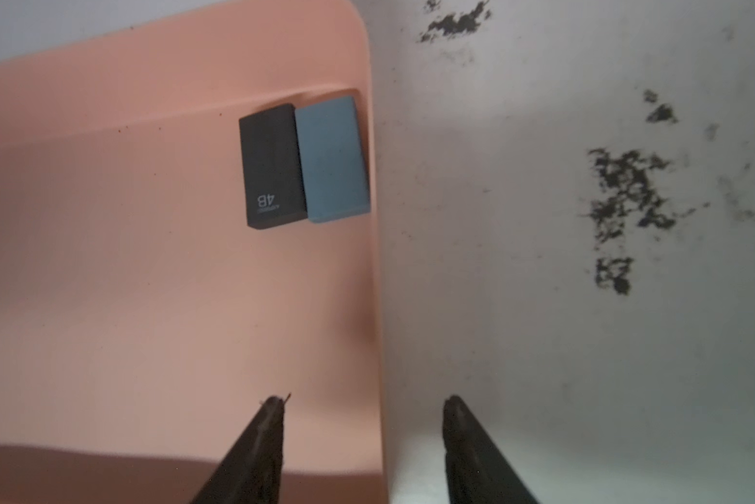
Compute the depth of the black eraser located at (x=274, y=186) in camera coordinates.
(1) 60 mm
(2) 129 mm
2

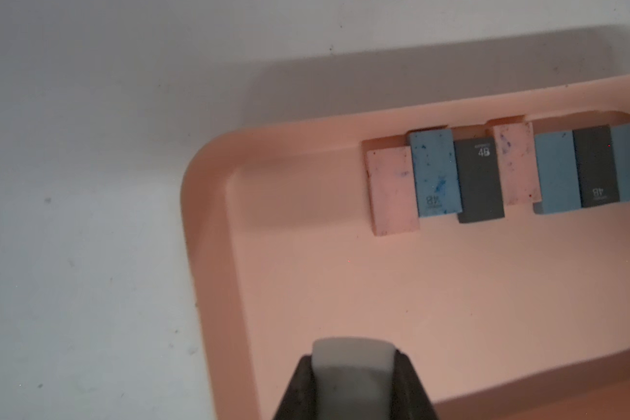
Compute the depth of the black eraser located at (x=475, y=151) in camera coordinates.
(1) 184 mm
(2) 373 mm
1

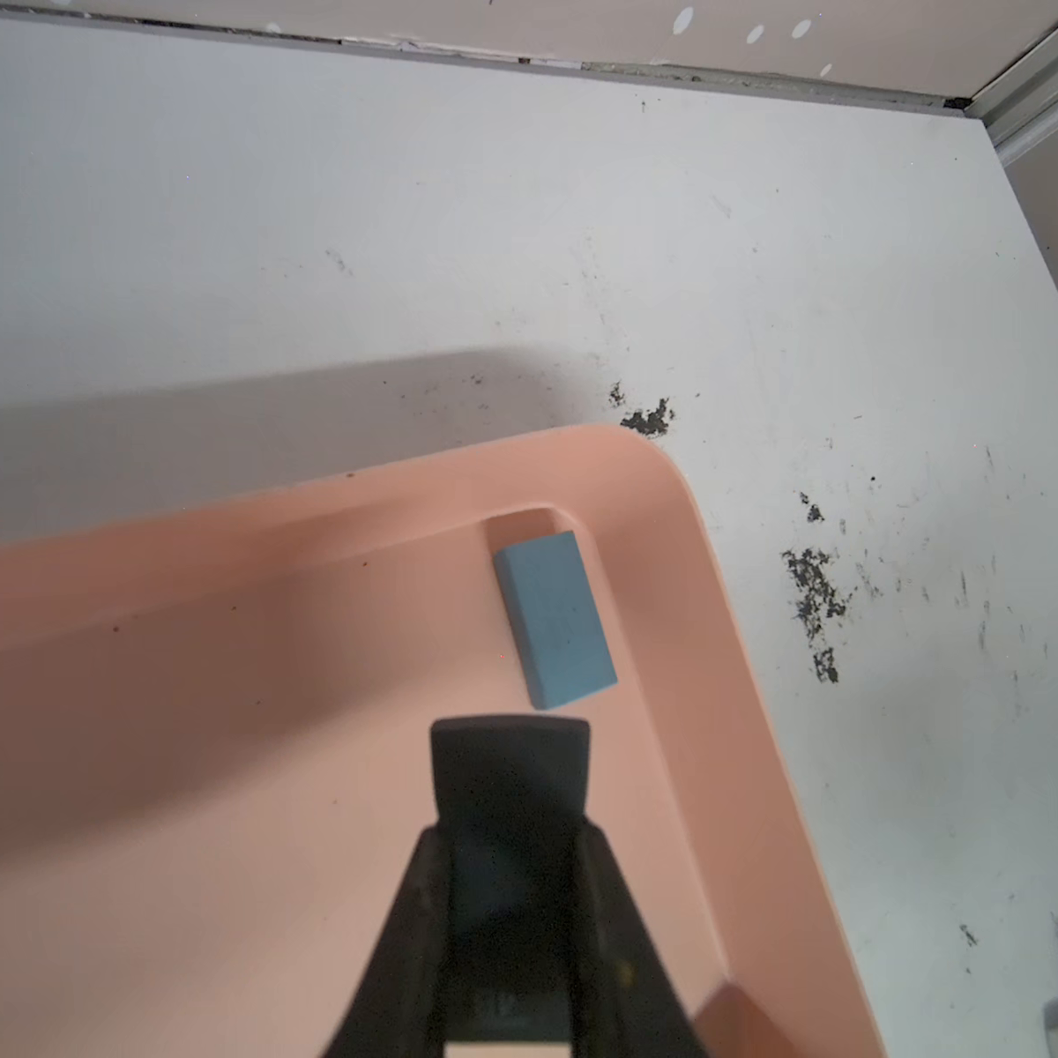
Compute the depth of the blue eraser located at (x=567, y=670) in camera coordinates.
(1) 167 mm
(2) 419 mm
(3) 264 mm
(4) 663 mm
1

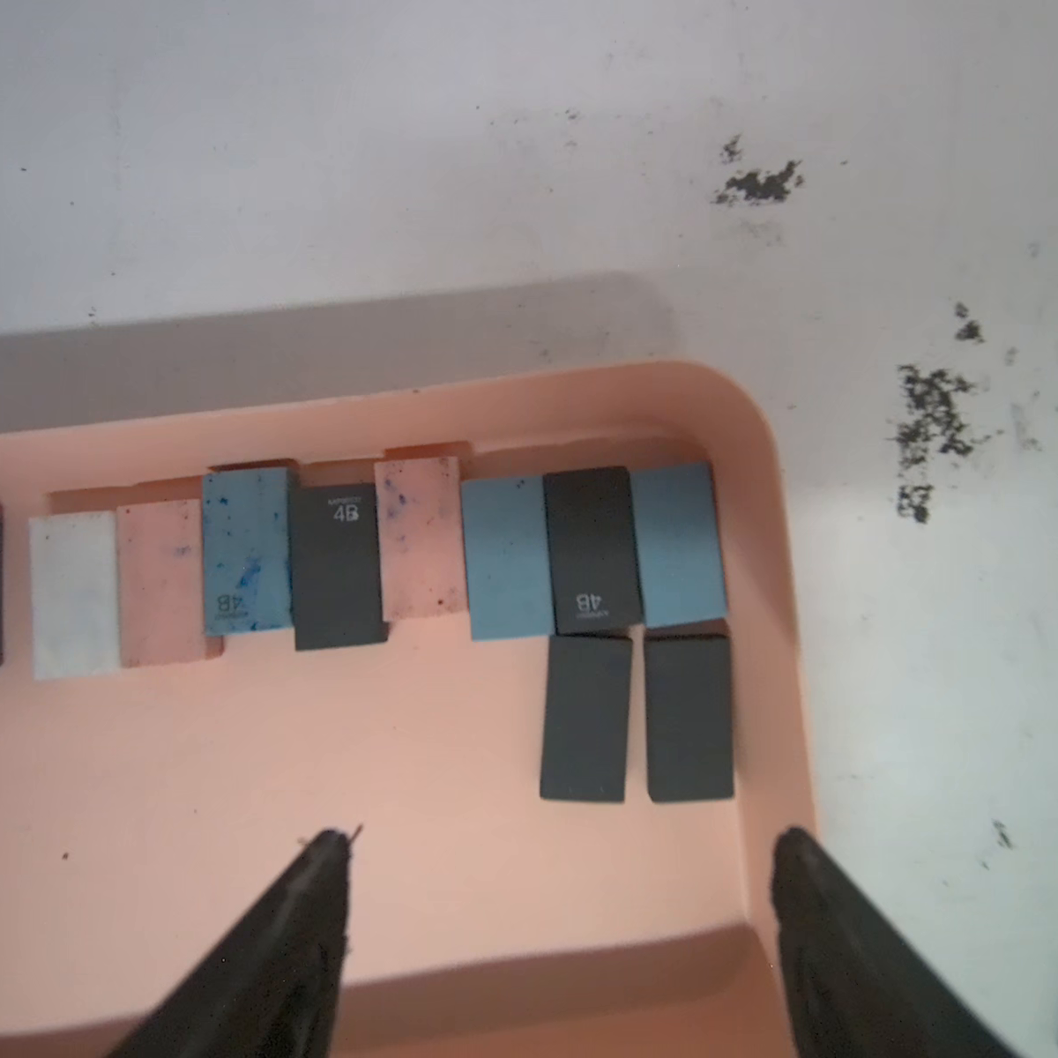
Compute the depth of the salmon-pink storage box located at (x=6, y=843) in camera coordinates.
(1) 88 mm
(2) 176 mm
2

